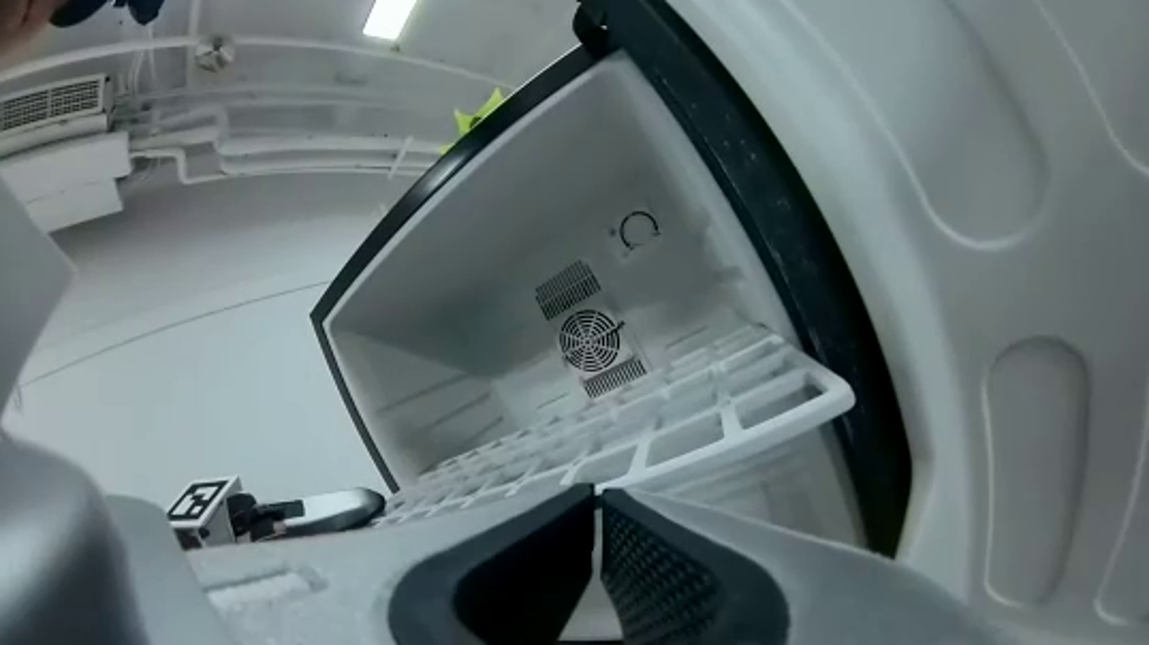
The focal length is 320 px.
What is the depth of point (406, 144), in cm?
173.4
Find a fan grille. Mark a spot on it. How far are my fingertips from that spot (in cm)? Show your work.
Where the fingertips would meet: at (592, 484), depth ≈ 10.7 cm
Fan grille: at (590, 336), depth ≈ 41.2 cm
Ahead = object depth - fingertip depth = 41.2 - 10.7 = 30.5 cm
Right of the fingertips ≈ -2.1 cm
Down from the fingertips ≈ -4.8 cm
Distance = sqrt(ahead^2 + right^2 + down^2) = sqrt(30.5^2 + (-2.1)^2 + (-4.8)^2) = 30.9 cm
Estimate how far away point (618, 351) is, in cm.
40.6
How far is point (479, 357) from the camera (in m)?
0.452
